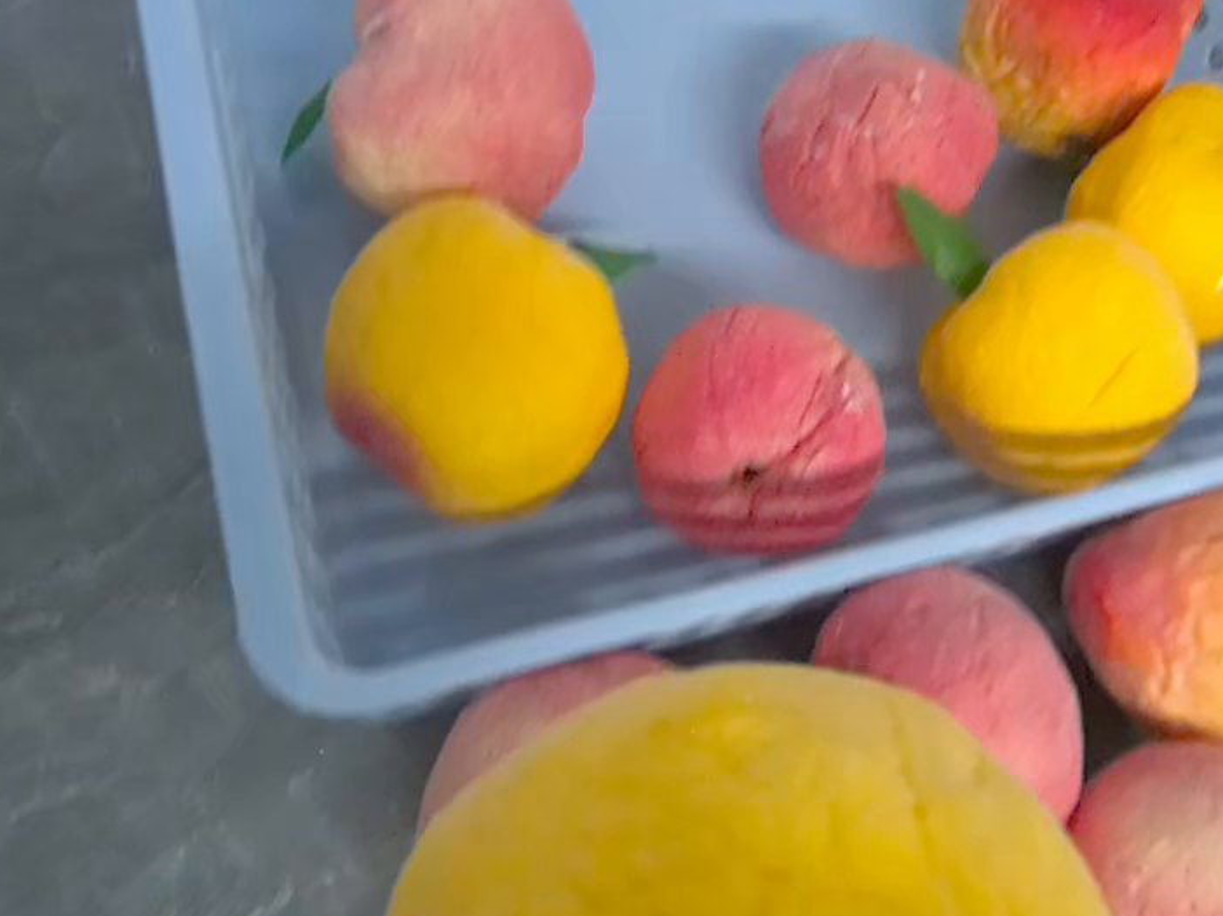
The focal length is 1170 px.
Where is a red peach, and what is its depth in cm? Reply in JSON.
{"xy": [871, 126], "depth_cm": 31.0}
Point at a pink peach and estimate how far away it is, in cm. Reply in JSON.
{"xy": [1209, 843], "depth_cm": 25.6}
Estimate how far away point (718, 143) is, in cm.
36.4
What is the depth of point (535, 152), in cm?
29.6
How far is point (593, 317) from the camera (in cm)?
27.4
